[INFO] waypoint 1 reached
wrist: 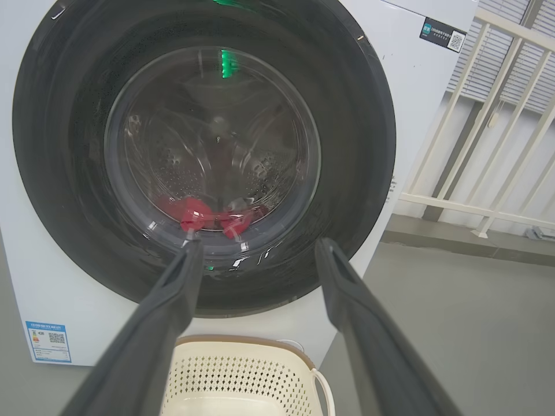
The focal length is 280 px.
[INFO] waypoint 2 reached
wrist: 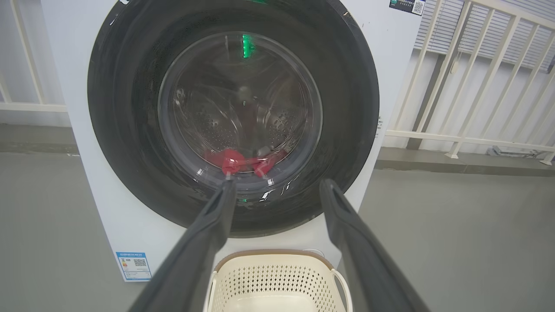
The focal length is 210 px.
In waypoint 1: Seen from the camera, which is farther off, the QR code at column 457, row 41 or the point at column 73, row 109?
QR code at column 457, row 41

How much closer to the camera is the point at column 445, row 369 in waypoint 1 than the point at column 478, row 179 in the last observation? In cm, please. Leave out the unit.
72.9

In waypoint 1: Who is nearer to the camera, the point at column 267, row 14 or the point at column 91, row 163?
point at column 267, row 14

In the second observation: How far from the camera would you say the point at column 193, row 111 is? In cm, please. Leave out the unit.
44.4

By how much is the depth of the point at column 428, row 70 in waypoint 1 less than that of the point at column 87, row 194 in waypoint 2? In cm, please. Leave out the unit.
47.8

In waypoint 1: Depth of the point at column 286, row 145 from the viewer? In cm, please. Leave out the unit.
45.5

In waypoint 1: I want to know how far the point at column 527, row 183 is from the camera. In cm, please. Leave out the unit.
177.2

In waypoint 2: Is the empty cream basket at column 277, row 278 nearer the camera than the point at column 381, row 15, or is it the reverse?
point at column 381, row 15

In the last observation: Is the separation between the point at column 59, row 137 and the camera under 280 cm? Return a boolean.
true

